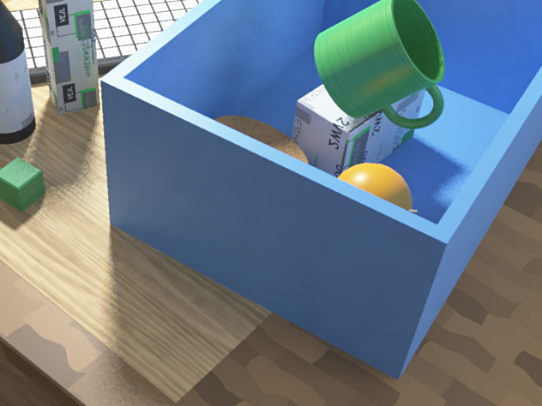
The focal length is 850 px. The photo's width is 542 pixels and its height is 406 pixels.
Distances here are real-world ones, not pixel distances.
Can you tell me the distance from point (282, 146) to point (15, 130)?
0.27 metres

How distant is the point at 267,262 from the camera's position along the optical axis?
2.311ft

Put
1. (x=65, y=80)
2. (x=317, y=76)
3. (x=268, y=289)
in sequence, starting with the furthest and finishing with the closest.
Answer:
(x=317, y=76)
(x=65, y=80)
(x=268, y=289)

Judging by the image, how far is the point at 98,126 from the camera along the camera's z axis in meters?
0.89

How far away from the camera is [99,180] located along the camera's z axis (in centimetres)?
83.7

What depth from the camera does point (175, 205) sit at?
72.5cm

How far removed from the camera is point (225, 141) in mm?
642

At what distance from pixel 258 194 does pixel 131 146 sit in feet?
0.41

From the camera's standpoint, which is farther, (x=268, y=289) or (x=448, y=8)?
(x=448, y=8)

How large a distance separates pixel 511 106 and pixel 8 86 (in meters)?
0.54

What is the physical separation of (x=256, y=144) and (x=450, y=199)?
0.29 m

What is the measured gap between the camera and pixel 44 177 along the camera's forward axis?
833mm

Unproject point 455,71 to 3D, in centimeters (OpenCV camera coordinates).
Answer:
(20.8, -14.8, 96.6)

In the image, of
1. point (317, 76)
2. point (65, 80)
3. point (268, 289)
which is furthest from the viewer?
point (317, 76)

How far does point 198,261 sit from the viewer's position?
75.7cm

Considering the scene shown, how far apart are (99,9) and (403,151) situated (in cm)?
40.2

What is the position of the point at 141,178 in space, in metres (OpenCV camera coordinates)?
(-0.111, -0.021, 0.728)

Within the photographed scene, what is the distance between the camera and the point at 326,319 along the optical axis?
709 mm

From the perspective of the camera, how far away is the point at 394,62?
729mm

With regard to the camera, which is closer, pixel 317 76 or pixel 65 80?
pixel 65 80

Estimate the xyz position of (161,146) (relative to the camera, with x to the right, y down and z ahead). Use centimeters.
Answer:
(-8.8, -4.6, 68.6)
